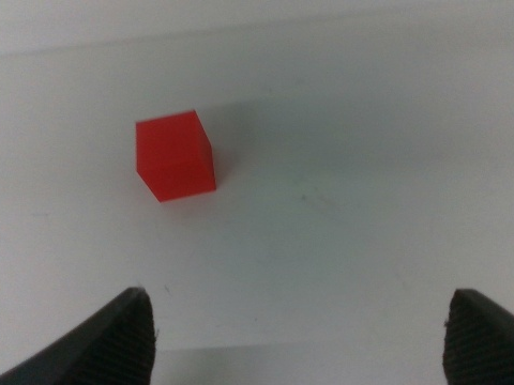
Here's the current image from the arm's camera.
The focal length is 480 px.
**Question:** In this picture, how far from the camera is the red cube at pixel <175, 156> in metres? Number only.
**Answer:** 0.367

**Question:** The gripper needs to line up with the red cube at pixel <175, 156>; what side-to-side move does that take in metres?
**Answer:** left: 0.084

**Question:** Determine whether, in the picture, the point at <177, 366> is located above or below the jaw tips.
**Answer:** below

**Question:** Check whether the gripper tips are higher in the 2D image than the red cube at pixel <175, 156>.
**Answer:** no

